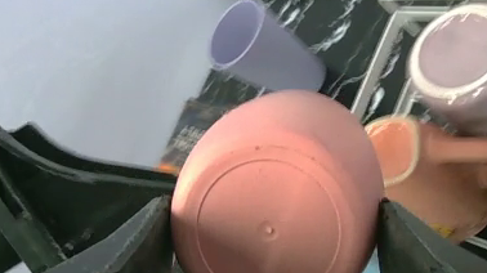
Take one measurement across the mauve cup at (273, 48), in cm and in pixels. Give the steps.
Physical size ≈ 7.5 cm
Edge pixels: (243, 79), (290, 32)
Size in the image = sqrt((290 - 243)^2 + (79 - 32)^2) = 66 px
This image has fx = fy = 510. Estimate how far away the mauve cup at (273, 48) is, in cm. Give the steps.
Depth = focal length * physical size / size in the image = 510 * 7.5 / 66 = 58.0 cm
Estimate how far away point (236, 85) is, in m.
0.749
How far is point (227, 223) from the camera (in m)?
0.130
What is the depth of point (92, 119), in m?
0.745
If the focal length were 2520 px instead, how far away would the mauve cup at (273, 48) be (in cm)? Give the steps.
Depth = focal length * physical size / size in the image = 2520 * 7.5 / 66 = 286.4 cm
